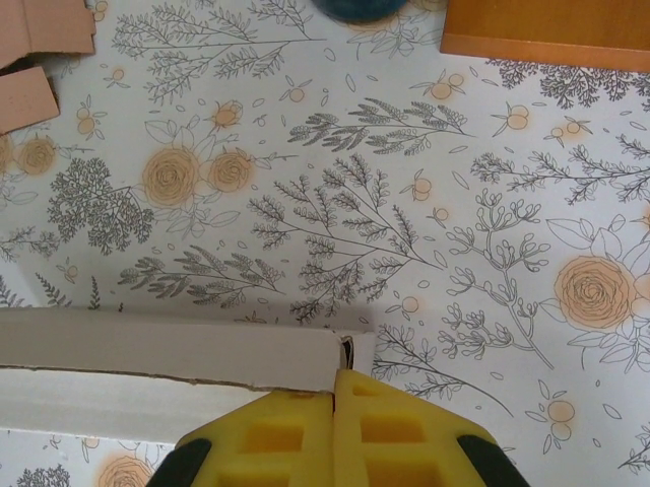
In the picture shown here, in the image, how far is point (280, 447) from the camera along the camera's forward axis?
0.073 meters

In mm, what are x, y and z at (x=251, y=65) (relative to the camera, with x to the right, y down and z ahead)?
(-51, -118, 262)

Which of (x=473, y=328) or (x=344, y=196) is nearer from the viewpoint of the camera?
(x=473, y=328)

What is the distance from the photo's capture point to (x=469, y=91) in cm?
23.7

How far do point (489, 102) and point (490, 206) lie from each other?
63mm

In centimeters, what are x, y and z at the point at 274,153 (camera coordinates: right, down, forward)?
(-3.4, -5.7, 25.1)

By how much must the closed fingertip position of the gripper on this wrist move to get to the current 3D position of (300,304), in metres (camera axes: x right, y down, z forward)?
(-0.018, 0.001, 0.142)

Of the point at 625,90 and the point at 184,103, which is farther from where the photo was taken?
the point at 184,103

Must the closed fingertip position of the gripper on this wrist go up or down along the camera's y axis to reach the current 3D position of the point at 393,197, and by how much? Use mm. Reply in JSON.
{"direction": "up", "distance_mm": 63}

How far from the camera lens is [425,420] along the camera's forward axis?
0.069 m

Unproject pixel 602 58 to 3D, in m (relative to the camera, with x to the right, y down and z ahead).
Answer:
(0.153, -0.103, 0.218)

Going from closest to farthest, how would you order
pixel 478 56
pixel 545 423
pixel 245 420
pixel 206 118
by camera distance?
pixel 245 420, pixel 545 423, pixel 478 56, pixel 206 118

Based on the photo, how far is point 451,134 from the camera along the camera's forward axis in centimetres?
23.5

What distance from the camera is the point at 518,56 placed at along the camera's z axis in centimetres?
23.0

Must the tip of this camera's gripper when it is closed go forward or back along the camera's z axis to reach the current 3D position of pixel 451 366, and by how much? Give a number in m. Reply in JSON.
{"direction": "forward", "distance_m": 0.124}

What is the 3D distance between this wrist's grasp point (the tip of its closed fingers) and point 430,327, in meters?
0.141

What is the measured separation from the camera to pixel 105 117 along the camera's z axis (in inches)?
10.81

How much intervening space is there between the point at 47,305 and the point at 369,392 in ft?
0.875

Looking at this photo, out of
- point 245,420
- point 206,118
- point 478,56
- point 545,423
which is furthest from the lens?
point 206,118

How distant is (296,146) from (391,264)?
94 mm

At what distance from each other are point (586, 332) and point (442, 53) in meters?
0.181

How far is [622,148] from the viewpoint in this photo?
0.717ft

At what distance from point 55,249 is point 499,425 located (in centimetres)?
29.7

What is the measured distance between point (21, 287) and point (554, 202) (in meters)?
0.342

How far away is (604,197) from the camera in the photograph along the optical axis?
0.217 m

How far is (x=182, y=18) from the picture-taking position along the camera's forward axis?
276 mm

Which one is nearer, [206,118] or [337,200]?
[337,200]
